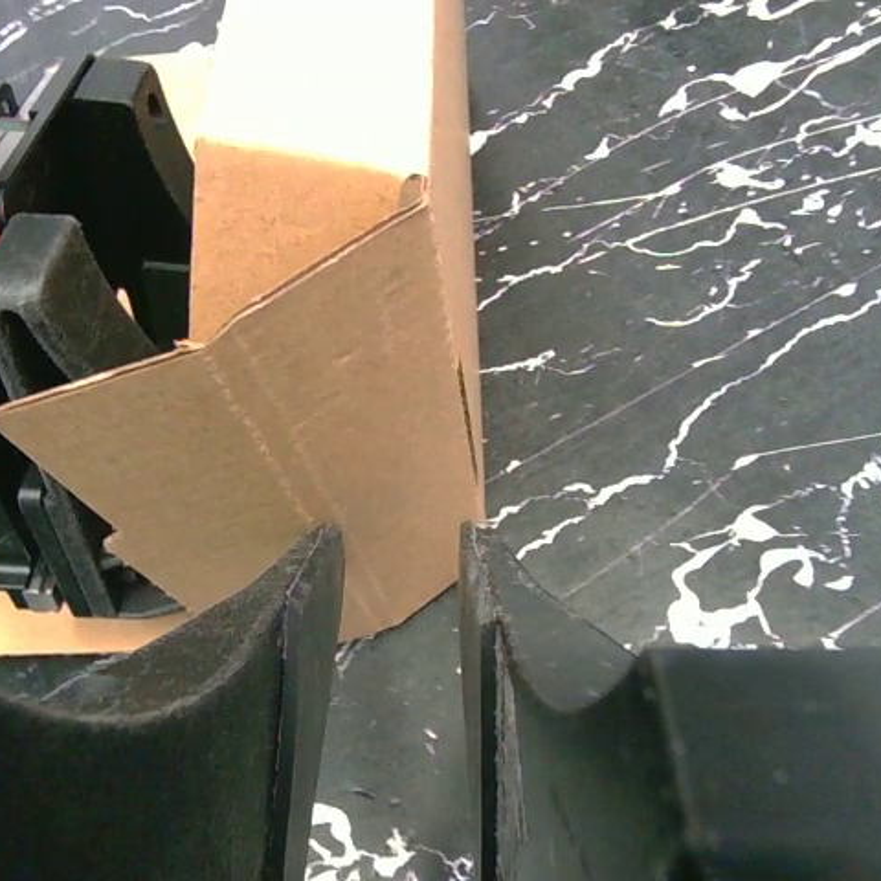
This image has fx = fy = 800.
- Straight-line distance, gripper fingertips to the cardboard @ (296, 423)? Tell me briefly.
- About 32 millimetres from the cardboard @ (296, 423).
